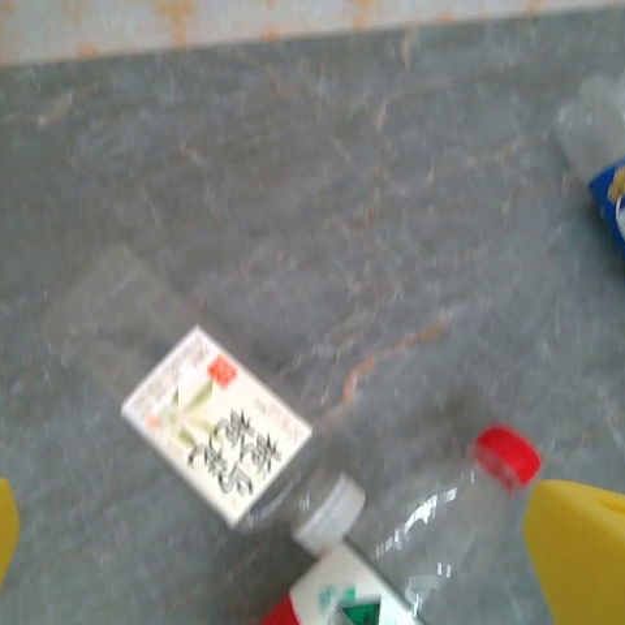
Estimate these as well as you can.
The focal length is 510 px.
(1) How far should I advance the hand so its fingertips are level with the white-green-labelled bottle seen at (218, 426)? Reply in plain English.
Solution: Looking down the gripper's axis, the fingertips are behind the white-green-labelled bottle seen at (218, 426) by 13 centimetres.
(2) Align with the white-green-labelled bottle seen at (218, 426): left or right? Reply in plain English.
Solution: With the gripper as reference, the white-green-labelled bottle seen at (218, 426) sits to the left.
